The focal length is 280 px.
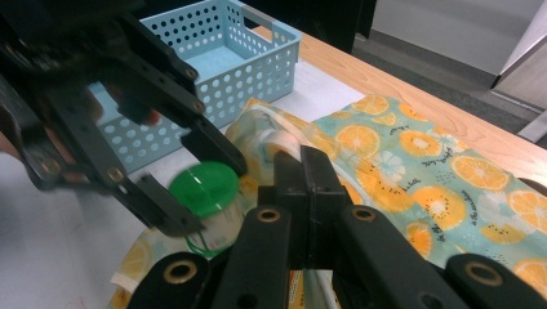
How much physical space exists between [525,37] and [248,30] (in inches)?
57.47

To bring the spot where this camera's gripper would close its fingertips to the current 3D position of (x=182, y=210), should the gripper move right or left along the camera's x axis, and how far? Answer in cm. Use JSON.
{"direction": "left", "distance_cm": 5.1}

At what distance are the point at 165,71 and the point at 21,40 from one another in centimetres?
6.3

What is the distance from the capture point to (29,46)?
11.5cm

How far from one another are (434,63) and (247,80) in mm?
1578

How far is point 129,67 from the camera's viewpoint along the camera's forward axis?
14.1cm

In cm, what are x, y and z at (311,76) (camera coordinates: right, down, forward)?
(6.0, -12.1, 43.7)

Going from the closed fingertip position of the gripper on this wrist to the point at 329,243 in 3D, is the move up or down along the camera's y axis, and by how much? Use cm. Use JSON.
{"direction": "down", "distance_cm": 1.9}

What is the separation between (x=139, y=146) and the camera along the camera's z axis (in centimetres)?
30.5

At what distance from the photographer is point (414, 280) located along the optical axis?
0.05m

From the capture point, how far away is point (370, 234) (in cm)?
6.4

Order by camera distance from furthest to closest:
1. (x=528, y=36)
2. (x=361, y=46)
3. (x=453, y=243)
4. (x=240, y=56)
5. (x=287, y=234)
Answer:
(x=361, y=46)
(x=528, y=36)
(x=240, y=56)
(x=453, y=243)
(x=287, y=234)

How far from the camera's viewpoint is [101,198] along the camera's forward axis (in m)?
0.30

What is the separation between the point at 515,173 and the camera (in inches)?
12.57

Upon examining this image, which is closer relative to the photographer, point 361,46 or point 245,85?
point 245,85

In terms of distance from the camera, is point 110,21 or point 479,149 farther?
point 479,149

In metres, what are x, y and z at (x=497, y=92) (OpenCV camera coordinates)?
(1.106, -0.307, 1.372)

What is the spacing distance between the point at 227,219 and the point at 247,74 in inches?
8.94

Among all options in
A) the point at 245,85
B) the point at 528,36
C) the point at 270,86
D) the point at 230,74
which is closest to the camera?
the point at 230,74

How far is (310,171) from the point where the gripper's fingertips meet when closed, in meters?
0.02

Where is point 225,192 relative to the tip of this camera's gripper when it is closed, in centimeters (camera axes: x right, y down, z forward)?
(-3.4, 1.3, 3.4)

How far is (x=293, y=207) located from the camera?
81mm

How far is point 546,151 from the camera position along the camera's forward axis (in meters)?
0.34

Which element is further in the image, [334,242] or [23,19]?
[23,19]

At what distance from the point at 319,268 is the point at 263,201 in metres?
0.03

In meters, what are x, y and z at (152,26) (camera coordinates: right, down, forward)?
(-0.185, -0.197, 0.429)

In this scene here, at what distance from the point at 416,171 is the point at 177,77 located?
251 mm
